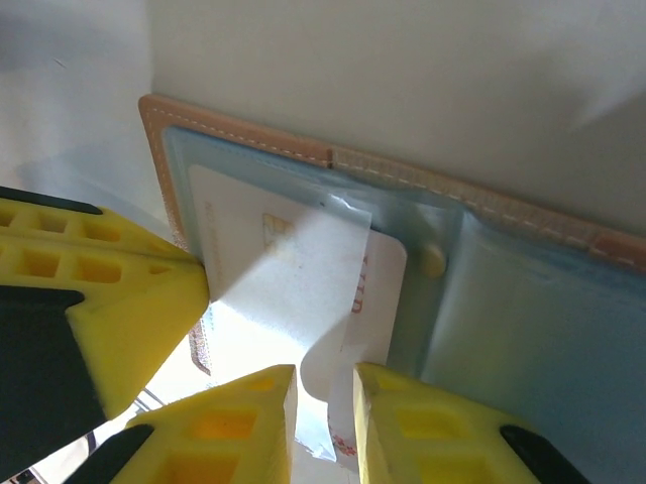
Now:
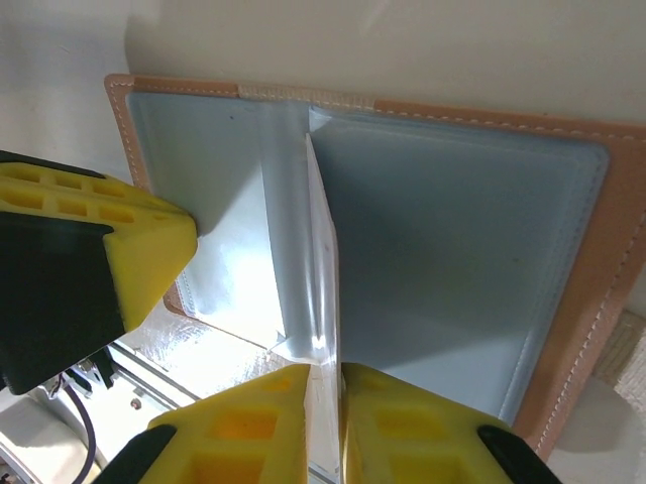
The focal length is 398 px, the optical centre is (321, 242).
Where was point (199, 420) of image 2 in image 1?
on the gripper
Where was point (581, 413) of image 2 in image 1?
out of view
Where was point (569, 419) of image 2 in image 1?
out of view
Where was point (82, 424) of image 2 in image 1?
hidden
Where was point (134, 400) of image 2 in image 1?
hidden
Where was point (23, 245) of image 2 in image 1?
out of view
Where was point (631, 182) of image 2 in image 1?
out of view
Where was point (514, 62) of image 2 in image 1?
out of view
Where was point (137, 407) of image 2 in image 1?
hidden
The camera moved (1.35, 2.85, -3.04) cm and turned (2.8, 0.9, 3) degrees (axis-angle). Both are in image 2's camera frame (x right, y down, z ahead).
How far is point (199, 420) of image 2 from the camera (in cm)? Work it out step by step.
Match in image 1: it moves with the camera, so can't triangulate
Depth ≈ 6.5 cm
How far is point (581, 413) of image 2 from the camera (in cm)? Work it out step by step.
Match in image 1: out of view, so can't triangulate
Depth ≈ 10.4 cm
